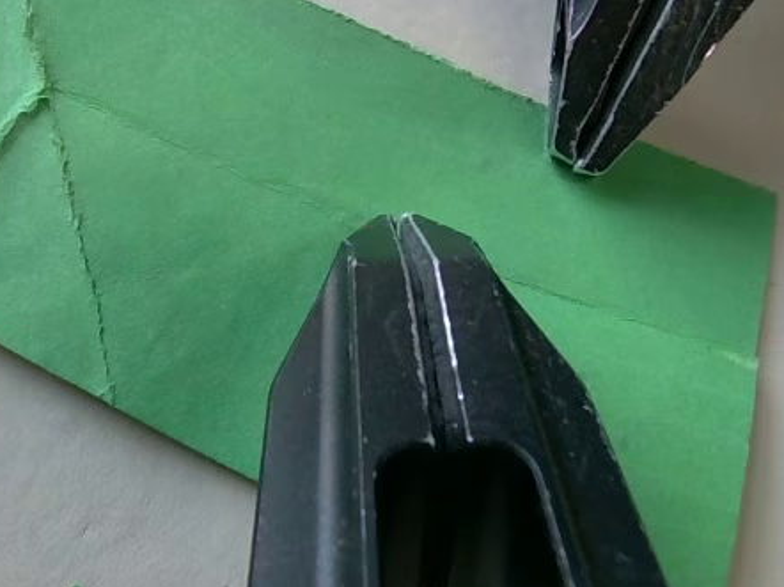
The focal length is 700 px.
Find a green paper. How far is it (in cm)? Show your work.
Location: (101, 144)
Edge pixels: (203, 451), (390, 39)
Size in the image = sqrt((390 - 203)**2 + (451 - 39)**2) = 452 px
Actual size ~ 6.9 cm
Depth = focal length * actual size / size in the image = 700 * 6.9 / 452 = 10.7 cm
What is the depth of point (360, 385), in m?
0.062
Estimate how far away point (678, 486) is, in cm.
9.1
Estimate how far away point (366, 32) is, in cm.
11.6
